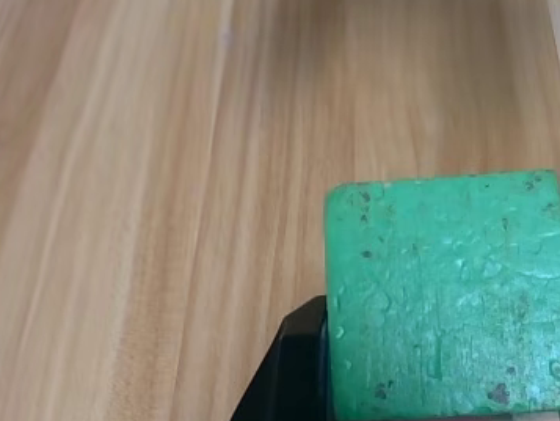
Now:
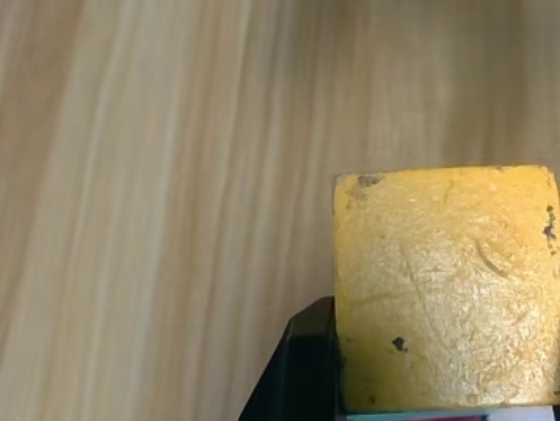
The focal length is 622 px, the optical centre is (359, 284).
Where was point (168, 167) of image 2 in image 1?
[136, 224]
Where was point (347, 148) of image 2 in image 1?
[330, 189]
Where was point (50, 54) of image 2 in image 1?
[17, 125]
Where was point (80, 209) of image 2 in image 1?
[39, 276]
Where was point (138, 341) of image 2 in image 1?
[97, 417]
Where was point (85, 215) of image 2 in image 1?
[44, 282]
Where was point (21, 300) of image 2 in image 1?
out of view
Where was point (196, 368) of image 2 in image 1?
out of view
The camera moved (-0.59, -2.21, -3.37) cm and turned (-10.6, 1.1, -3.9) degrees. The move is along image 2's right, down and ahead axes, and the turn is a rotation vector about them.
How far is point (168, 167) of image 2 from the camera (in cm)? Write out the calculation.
In image 1: (136, 224)
Lens distortion: small
Corrected for the turn = (136, 224) rotated by (10.6, -1.1, 3.9) degrees = (122, 87)
Parallax in y = 87 - 167 = -80 px
Pixels from centre = 87 - 284 = -197 px
Depth = (focal length * move down - pixels from centre * move ahead) / parallax = (622 * (-2.21) - (-197) * (-3.37)) / (-80) = (-1374.62 - 663.89) / (-80) = -2038.51 / (-80) = 25.5 cm
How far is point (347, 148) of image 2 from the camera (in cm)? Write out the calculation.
In image 1: (330, 189)
Lens distortion: small
Corrected for the turn = (330, 189) rotated by (10.6, -1.1, 3.9) degrees = (327, 64)
Parallax in y = 64 - 148 = -84 px
Pixels from centre = 64 - 284 = -220 px
Depth = (focal length * move down - pixels from centre * move ahead) / parallax = (622 * (-2.21) - (-220) * (-3.37)) / (-84) = (-1374.62 - 741.4) / (-84) = -2116.02 / (-84) = 25.2 cm
